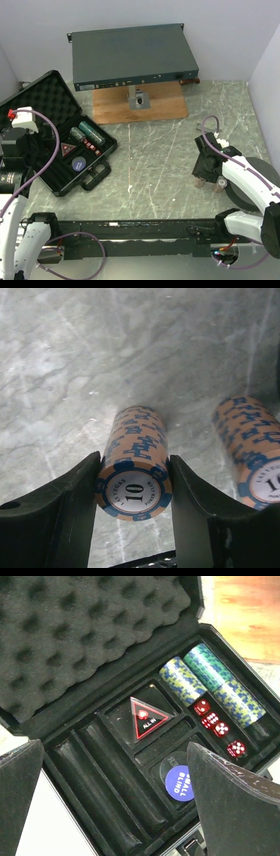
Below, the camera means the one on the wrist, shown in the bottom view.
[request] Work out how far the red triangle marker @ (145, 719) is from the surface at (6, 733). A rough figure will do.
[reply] around 212 mm
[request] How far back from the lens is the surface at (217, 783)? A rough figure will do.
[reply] around 103 mm
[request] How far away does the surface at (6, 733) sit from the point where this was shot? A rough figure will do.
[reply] around 372 mm
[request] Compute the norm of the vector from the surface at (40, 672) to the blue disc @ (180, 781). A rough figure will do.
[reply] around 231 mm
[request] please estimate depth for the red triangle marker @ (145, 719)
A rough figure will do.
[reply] around 373 mm
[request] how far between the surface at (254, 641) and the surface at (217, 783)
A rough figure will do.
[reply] around 390 mm
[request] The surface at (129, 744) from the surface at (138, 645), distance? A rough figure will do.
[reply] around 143 mm
